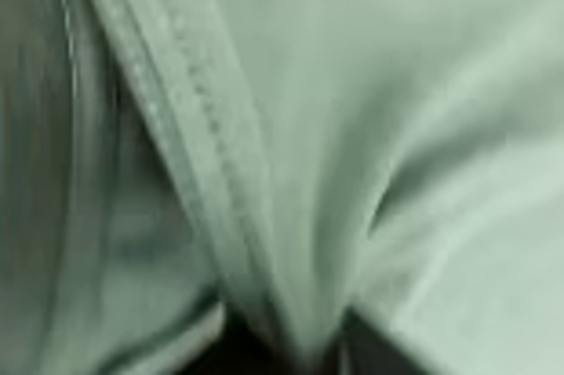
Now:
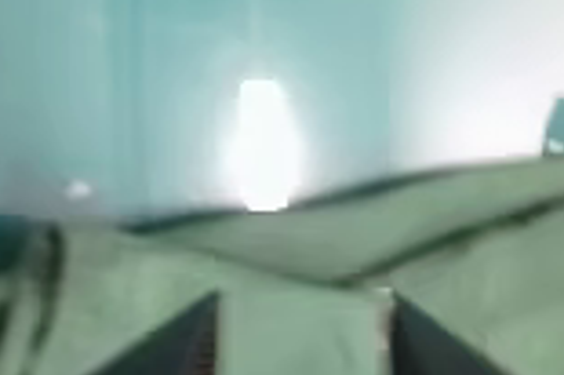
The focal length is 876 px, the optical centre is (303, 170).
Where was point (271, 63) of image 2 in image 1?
out of view
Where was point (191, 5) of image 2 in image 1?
out of view
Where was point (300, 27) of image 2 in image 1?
out of view
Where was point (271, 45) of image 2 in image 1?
out of view
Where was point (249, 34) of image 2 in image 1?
out of view
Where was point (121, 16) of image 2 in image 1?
out of view
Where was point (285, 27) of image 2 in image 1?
out of view
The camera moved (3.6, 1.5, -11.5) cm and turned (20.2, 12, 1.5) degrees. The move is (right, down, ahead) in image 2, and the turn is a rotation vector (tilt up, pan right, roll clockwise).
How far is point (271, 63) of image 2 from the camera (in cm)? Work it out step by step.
Match in image 1: out of view, so can't triangulate
Estimated depth: about 39.1 cm
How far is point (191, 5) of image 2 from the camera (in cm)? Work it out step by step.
Match in image 1: out of view, so can't triangulate
Estimated depth: about 36.2 cm
